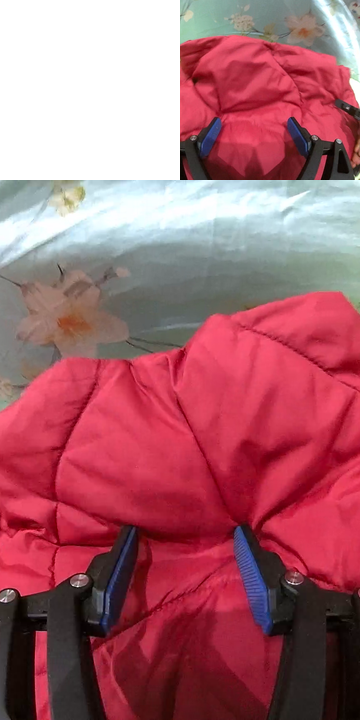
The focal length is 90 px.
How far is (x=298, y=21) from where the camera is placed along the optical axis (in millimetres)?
163

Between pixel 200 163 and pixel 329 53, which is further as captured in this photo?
pixel 329 53

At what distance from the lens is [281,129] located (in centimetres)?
11.0

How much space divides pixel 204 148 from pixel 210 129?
0.071 feet

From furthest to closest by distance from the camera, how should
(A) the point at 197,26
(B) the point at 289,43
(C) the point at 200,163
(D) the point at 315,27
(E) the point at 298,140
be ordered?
(B) the point at 289,43 > (D) the point at 315,27 > (A) the point at 197,26 > (E) the point at 298,140 > (C) the point at 200,163

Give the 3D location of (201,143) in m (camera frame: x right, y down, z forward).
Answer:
(-0.053, 0.044, 0.053)

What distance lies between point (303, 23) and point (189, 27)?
0.852 ft

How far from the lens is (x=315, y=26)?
6.57 inches

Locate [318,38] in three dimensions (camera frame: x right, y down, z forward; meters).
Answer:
(0.132, -0.130, 0.196)

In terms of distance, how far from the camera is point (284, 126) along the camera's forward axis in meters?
0.114

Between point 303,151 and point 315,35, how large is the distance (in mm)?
239

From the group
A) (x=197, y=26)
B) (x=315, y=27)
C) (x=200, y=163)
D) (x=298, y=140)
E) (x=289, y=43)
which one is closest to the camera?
(x=200, y=163)

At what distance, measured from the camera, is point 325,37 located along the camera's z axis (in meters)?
0.188

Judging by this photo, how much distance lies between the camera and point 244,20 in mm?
151

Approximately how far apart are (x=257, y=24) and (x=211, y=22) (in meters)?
0.101

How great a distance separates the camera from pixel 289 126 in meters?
0.104

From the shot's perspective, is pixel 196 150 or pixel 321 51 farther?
pixel 321 51

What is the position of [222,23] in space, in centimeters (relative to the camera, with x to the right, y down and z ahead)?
(-9.2, -14.2, 14.6)

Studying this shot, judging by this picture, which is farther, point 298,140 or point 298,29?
point 298,29

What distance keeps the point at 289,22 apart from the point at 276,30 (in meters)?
0.036

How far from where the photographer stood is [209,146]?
65 mm

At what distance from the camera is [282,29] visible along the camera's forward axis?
183 millimetres

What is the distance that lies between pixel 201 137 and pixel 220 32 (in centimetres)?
20.7
